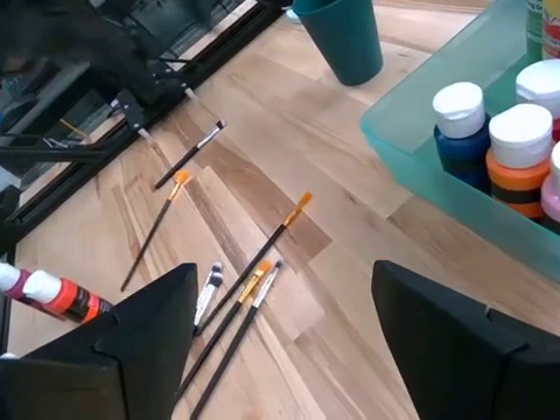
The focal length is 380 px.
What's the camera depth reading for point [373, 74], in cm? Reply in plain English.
Somewhere near 44.2 cm.

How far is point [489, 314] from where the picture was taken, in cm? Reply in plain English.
Approximately 7.4 cm.

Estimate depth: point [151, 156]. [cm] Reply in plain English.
Roughly 59.3 cm.

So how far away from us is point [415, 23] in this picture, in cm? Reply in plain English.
I'd say 46.9 cm.

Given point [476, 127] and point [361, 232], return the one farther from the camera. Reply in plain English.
I'd go with point [361, 232].

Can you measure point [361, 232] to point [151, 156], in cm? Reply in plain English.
It comes to 39.7 cm.

